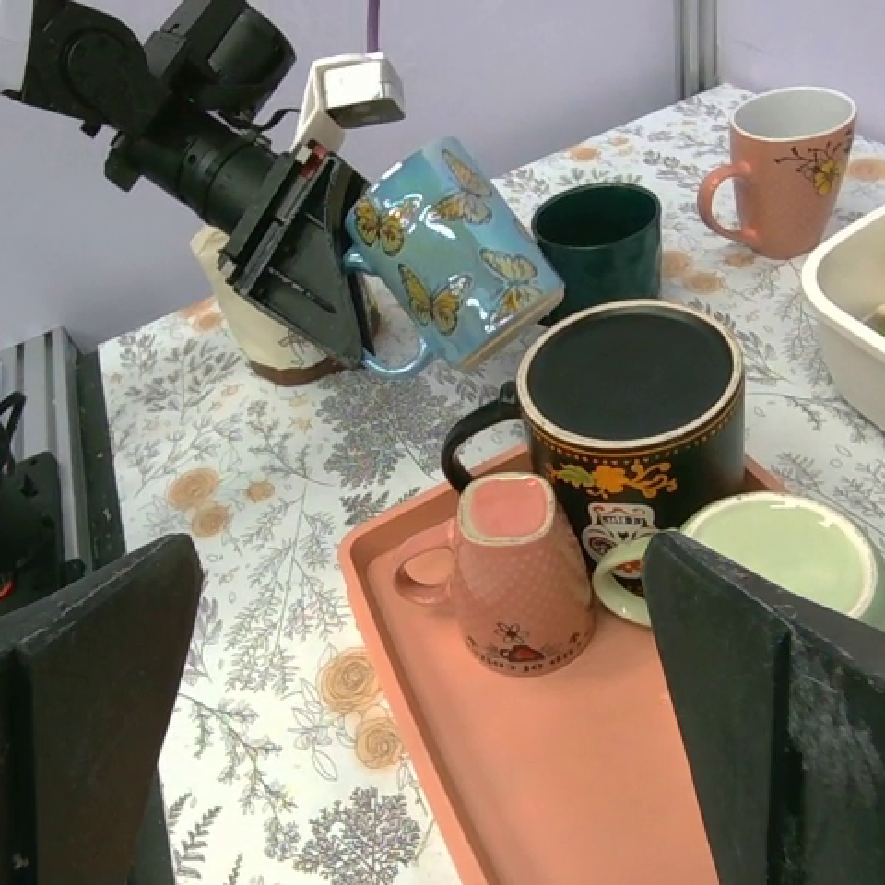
Assuming the small pink mug at (517,585) does not move, does the gripper need to slide leftward to line up with it?
A. Yes
B. No
Answer:
B.
what's the camera-frame offset from the handle at (500,410) to the blue butterfly mug at (441,238) (left/right, up/down, forward/back)?
A. 2.9 cm to the right, 9.5 cm up and 3.5 cm forward
B. 2.9 cm to the left, 9.5 cm up and 3.5 cm forward
C. 2.9 cm to the left, 9.5 cm down and 3.5 cm forward
D. 2.9 cm to the right, 9.5 cm down and 3.5 cm forward
Answer:
B.
In the image, to move the blue butterfly mug at (441,238) to the small pink mug at (517,585), is the direction down or up?
A. up
B. down
Answer:
B.
Would a 20 cm advance of the gripper push its fingertips past the spot where they're even with the small pink mug at (517,585)?
A. No
B. Yes
Answer:
B.
